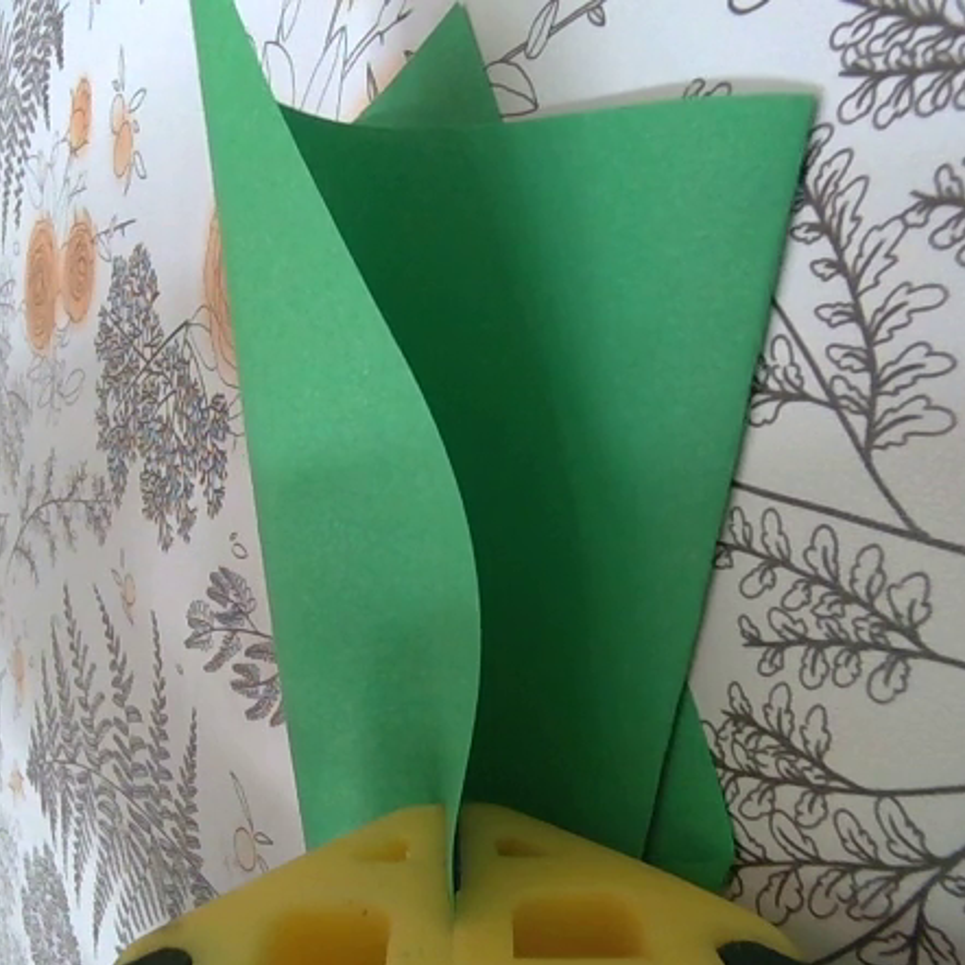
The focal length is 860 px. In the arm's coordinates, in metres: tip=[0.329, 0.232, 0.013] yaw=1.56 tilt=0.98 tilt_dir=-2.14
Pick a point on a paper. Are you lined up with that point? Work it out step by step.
Paper: pixel (496, 391)
Where the gripper would land, going straight down: (506, 831)
Error right in the picture ≈ 0.007 m
Error up in the picture ≈ 0.049 m
Picture right, in the arm's axes = (cos(yaw), sin(yaw)) = (cos(1.56), sin(1.56)) = (0.011, 1.000)
Picture up, in the arm's axes = (-sin(yaw), cos(yaw)) = (-1.000, 0.011)
Move = error right · picture right + error up · picture up = 0.007 · (0.011, 1.000) + 0.049 · (-1.000, 0.011) = (-0.049, 0.008) m
Target = tip + move = (0.329, 0.232) + (-0.049, 0.008) = (0.280, 0.240) m
Distance to move = √((-0.049)² + 0.008²) = 0.050 m
Lined up (within 0.02 m)? 0.050 ≥ 0.02, so no
